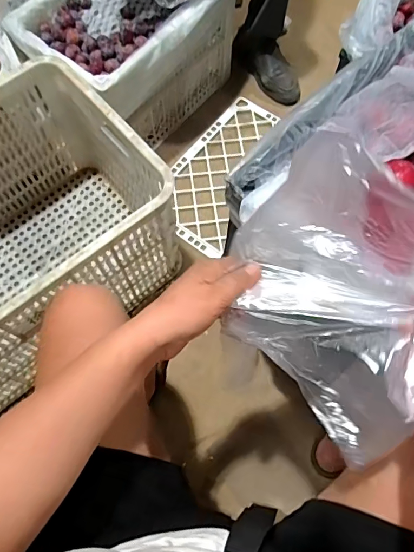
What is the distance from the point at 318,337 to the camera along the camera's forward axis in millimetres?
388

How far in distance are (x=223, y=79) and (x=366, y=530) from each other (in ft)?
3.786

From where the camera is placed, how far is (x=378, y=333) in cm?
36.9

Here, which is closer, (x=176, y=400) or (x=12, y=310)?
(x=12, y=310)

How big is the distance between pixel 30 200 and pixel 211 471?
2.535 ft

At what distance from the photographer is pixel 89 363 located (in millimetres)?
350

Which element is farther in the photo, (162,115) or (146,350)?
(162,115)

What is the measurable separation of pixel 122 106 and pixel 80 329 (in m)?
0.604

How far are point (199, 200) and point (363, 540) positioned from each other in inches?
32.28

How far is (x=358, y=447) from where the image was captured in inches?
14.83

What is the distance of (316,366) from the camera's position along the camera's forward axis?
39.8 cm

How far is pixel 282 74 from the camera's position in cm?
119.9

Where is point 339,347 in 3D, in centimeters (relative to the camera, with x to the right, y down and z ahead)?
(11.8, 6.4, 38.1)

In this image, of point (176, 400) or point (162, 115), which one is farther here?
point (162, 115)

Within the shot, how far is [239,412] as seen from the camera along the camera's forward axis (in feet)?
3.046

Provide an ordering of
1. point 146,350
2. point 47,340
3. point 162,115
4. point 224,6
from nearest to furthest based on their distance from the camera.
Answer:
point 146,350 < point 47,340 < point 224,6 < point 162,115

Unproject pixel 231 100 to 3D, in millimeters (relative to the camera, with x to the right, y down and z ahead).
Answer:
(74, -527, 1252)

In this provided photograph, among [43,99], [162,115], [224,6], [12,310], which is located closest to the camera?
[12,310]

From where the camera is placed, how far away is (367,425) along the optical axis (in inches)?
14.71

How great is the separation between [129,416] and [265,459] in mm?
487

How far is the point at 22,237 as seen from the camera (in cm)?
104.9

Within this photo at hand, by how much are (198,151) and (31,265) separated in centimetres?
52.6

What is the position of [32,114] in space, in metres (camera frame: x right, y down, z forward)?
(-0.374, -0.347, 0.888)
